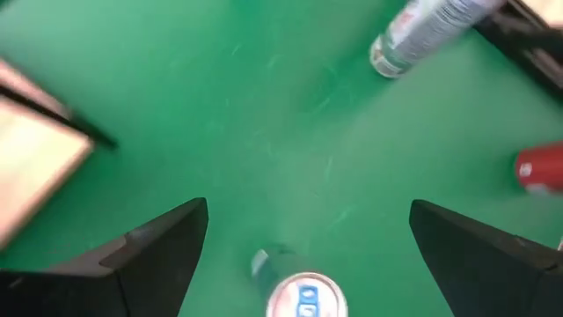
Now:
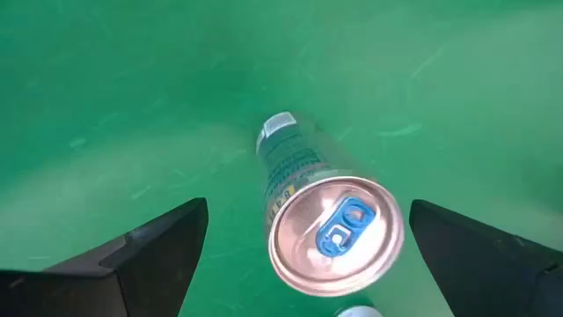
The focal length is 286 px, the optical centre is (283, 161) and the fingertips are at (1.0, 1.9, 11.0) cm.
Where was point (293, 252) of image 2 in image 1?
out of view
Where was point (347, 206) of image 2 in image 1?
[303, 291]
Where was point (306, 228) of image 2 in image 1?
[289, 311]
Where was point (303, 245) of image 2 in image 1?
out of view
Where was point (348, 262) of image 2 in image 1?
out of view
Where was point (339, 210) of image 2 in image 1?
[301, 295]
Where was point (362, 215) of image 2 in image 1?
[315, 294]
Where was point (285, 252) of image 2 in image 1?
out of view
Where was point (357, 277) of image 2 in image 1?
out of view
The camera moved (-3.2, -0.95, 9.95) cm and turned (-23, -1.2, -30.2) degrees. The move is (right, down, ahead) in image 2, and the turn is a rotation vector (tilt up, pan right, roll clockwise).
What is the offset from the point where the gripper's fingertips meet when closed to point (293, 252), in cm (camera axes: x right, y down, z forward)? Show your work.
In image 1: out of view, so can't triangulate
Depth ≈ 10.9 cm
Right of the camera = (x - centre x) * depth / focal length = (293 - 283) * 10.9 / 286 = 0.4 cm
Down from the camera = (y - centre y) * depth / focal length = (252 - 161) * 10.9 / 286 = 3.5 cm
From the fingertips = (right, down, depth) - fingertips = (0.4, 3.5, 10.9) - (1.0, 1.9, 11.0) = (-0.6, 1.6, -0.1) cm
Is that point where the fingertips would close? maybe
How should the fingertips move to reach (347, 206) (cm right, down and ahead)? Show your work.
In image 1: (303, 291)
Lens distortion: small
Without the rotation = (303, 291) rotated by (23, 1.2, 30.2) degrees = (273, 168)
Disparity in x = 273 - 347 = -74 px
Pixels from centre = 273 - 283 = -10 px
Depth = (focal length * move right - pixels from centre * move ahead) / disparity = (286 * (-3.2) - (-10) * 9.95) / (-74) = (-915.2 - (-99.5)) / (-74) = -815.7 / (-74) = 11.0 cm
Right of the camera = (x - centre x) * depth / focal length = (347 - 283) * 11.0 / 286 = 2.5 cm
Down from the camera = (y - centre y) * depth / focal length = (206 - 161) * 11.0 / 286 = 1.7 cm
From the fingertips = (right, down, depth) - fingertips = (2.5, 1.7, 11.0) - (1.0, 1.9, 11.0) = (1.5, -0.2, 0.0) cm
Is that point where the fingertips would close? yes
